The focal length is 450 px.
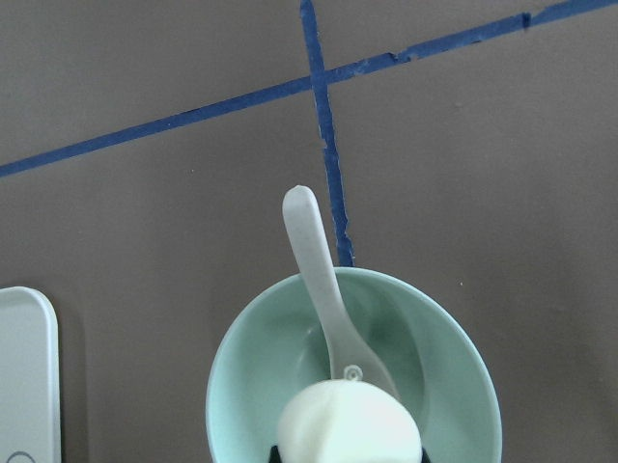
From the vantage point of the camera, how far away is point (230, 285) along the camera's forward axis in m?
0.29

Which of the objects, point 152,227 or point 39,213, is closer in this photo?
point 152,227

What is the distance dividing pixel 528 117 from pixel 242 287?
0.20 m

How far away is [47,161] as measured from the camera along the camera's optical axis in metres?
0.36

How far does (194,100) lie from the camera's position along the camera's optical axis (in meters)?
0.32

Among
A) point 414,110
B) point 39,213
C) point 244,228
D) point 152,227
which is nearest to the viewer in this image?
point 414,110

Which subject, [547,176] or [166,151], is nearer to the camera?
[547,176]

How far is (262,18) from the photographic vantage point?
0.32 meters

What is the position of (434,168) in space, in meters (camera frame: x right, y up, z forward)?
(0.074, 0.037, 0.266)

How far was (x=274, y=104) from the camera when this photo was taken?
303 millimetres

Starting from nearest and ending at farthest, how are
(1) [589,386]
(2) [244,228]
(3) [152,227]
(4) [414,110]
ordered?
(1) [589,386] → (4) [414,110] → (2) [244,228] → (3) [152,227]

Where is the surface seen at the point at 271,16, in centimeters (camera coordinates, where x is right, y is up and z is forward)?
(-2.7, 15.0, 31.4)

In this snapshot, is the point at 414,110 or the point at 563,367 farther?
the point at 414,110

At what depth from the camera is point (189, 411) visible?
290mm

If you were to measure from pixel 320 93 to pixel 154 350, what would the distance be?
8.12 inches

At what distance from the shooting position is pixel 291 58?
0.30 metres

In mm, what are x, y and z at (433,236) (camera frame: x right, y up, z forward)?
(72, -4, 261)

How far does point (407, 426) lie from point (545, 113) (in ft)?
0.61

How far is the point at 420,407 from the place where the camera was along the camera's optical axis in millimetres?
244

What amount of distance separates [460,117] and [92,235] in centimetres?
27.0

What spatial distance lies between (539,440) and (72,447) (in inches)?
11.77

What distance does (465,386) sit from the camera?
0.744ft

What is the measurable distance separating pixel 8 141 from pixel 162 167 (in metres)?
0.16
